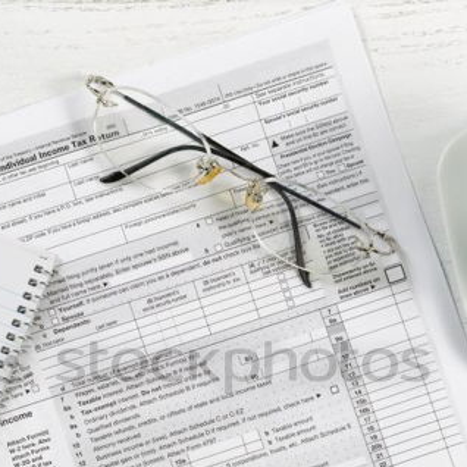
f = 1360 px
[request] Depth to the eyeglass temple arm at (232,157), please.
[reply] Roughly 58.0 centimeters from the viewpoint.
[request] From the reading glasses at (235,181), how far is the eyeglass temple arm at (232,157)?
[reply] Straight line: 1.2 centimeters.
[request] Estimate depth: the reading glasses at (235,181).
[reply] About 58.8 centimeters from the camera.
